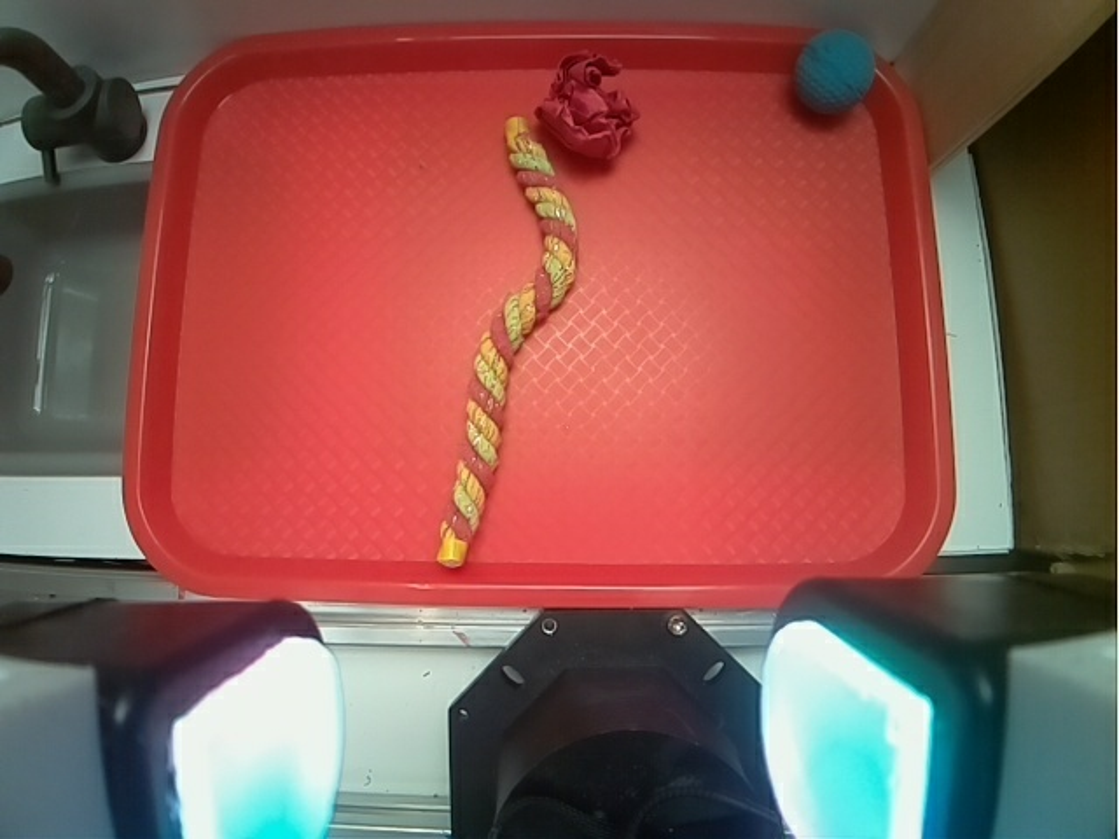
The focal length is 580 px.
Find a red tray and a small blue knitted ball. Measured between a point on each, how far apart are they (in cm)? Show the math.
Red tray: pixel (754, 401), depth ≈ 28.2 cm
Small blue knitted ball: pixel (838, 70), depth ≈ 27.2 cm
Offset across the image ≈ 17.1 cm
Depth offset = 28.2 − 27.2 = 1.0 cm
Distance = √(offset across the image² + depth offset²) = √(17.1² + 1.0²) = 17.1 cm
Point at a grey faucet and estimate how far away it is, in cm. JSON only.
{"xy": [70, 97], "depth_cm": 26.7}
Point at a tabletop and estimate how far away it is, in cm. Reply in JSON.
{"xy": [981, 350], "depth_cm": 28.5}
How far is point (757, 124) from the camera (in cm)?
29.4
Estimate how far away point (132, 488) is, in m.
0.27
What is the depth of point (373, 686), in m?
0.27
